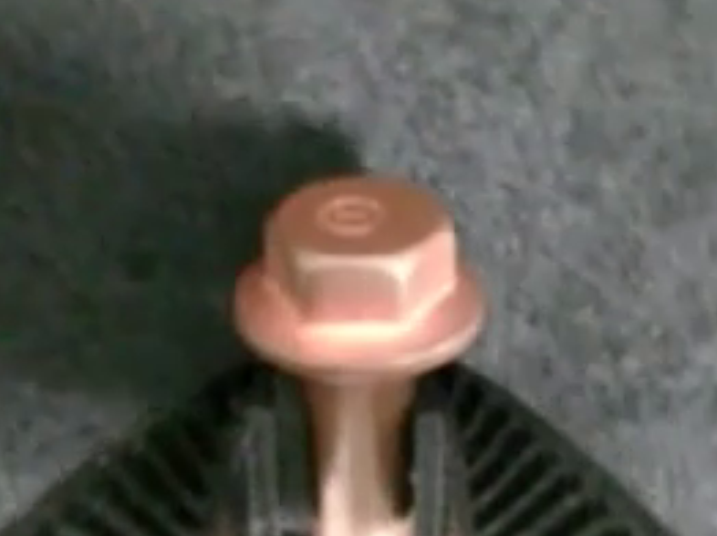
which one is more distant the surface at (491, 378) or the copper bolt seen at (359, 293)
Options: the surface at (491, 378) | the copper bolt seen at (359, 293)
the surface at (491, 378)

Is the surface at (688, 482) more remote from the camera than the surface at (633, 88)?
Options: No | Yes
Yes

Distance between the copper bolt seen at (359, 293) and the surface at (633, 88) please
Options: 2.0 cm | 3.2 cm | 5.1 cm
3.2 cm

